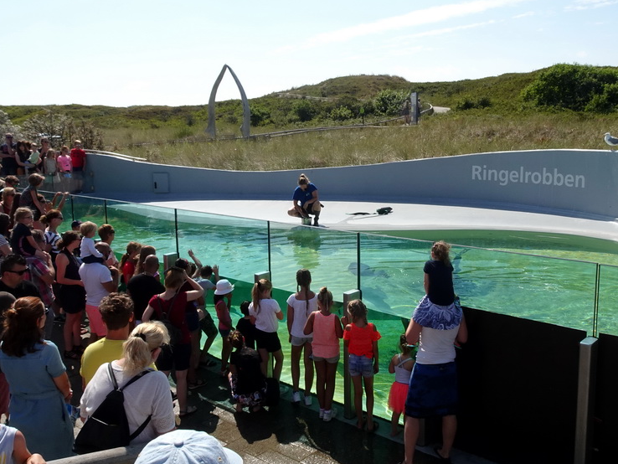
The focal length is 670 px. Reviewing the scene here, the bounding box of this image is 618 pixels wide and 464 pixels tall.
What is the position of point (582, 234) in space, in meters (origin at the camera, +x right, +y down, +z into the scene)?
(5.82, 0.05, 13.95)

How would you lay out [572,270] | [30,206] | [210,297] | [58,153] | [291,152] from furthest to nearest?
[291,152] > [58,153] > [30,206] > [210,297] > [572,270]

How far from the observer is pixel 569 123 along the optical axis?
2237 centimetres

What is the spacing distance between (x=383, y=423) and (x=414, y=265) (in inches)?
56.9

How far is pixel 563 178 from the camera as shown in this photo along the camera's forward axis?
53.5 ft

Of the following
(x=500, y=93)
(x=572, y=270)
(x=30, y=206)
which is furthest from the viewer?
(x=500, y=93)

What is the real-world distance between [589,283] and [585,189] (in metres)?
12.3

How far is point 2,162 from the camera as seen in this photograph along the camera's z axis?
14488 millimetres

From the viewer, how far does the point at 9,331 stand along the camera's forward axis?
155 inches

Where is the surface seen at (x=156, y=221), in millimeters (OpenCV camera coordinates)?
(-1989, -139, 8811)

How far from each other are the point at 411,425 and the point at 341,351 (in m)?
1.66

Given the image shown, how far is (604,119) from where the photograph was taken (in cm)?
2292

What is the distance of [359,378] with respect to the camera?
18.8 feet

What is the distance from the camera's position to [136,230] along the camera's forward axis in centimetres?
909

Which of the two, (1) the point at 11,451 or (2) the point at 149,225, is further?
(2) the point at 149,225

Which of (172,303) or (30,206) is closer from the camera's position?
(172,303)

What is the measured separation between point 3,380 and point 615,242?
1208 centimetres

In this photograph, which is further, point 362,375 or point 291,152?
point 291,152

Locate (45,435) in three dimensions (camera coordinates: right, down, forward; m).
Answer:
(-1.56, 1.21, 4.06)

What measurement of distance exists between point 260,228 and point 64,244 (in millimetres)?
2046

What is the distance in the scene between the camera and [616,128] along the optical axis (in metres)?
19.4

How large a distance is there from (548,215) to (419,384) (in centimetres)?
1189

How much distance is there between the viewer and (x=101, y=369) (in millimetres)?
3654
